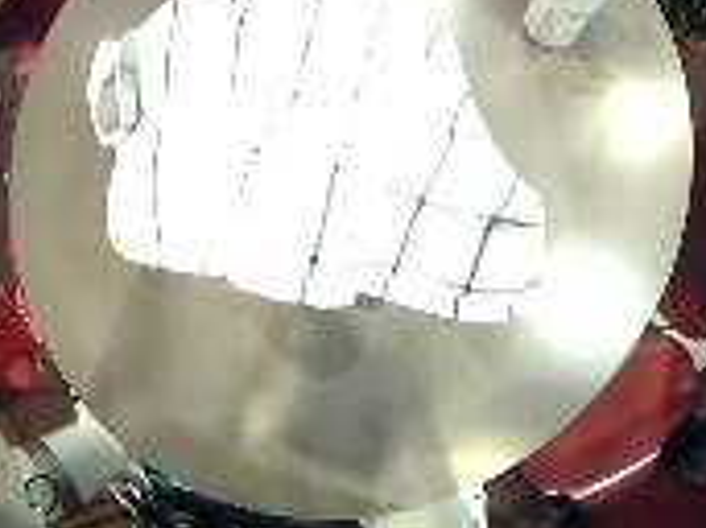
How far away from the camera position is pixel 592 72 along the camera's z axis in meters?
0.187

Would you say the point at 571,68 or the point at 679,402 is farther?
the point at 679,402

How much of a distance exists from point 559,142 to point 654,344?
2.190ft

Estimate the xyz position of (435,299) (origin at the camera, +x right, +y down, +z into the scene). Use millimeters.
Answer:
(58, 27, 222)

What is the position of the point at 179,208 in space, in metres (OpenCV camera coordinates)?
(-0.132, -0.035, 0.223)

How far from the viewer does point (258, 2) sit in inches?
7.92

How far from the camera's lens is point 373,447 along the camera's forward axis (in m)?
0.246

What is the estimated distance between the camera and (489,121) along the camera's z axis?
21.1 centimetres

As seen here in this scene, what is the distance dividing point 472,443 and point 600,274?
0.175 m

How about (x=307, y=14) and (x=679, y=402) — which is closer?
(x=307, y=14)

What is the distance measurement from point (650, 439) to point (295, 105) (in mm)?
1000

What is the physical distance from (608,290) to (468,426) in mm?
161

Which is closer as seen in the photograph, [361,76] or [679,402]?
[361,76]

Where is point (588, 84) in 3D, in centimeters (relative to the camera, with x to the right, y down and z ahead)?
(20.3, -15.3, 18.9)

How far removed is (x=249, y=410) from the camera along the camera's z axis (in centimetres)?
26.2

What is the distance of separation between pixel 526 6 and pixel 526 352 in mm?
317

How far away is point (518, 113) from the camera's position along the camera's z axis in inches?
8.08

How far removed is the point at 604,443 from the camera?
1.757 feet

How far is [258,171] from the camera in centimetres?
18.4

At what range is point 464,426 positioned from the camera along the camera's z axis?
0.232m

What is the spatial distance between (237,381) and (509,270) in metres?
0.235
